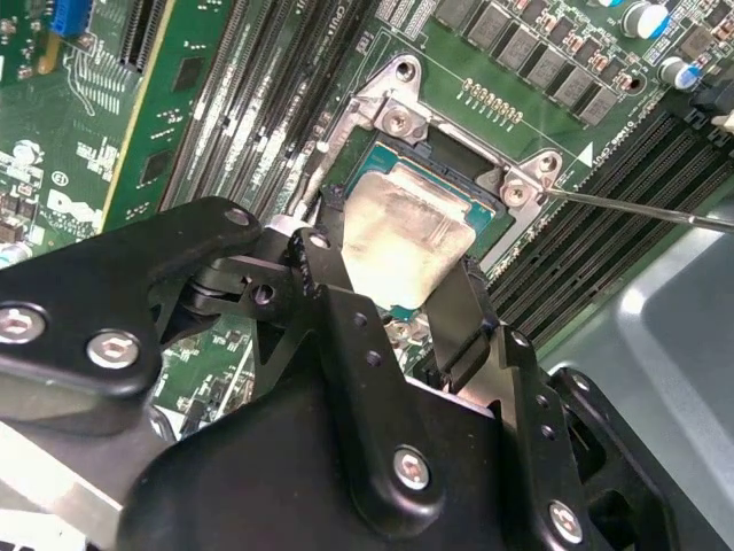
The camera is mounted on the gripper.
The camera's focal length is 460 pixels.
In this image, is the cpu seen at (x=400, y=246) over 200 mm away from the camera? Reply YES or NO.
NO
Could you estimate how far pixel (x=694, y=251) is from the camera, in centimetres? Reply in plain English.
From the viewpoint of this photo, pixel (x=694, y=251) is 16.3 cm away.
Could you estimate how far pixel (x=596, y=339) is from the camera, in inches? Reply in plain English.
In this image, the depth of pixel (x=596, y=339) is roughly 7.2 in.
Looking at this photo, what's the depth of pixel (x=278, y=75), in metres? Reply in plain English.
Relative to the camera, pixel (x=278, y=75) sits at a depth of 0.132 m.
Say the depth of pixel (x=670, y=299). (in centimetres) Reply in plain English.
Relative to the camera, pixel (x=670, y=299) sits at a depth of 16.5 cm.
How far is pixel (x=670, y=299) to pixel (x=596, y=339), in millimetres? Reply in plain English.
As the crow flies, pixel (x=670, y=299) to pixel (x=596, y=339) is 31 mm.
